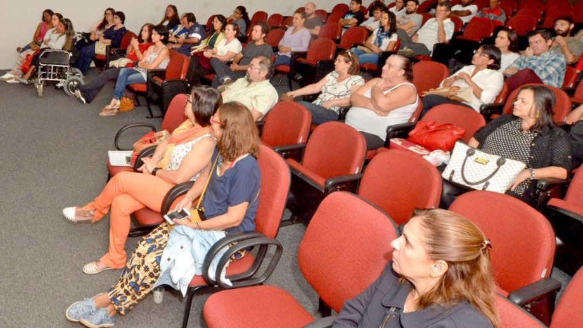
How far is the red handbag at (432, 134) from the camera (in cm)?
333.6
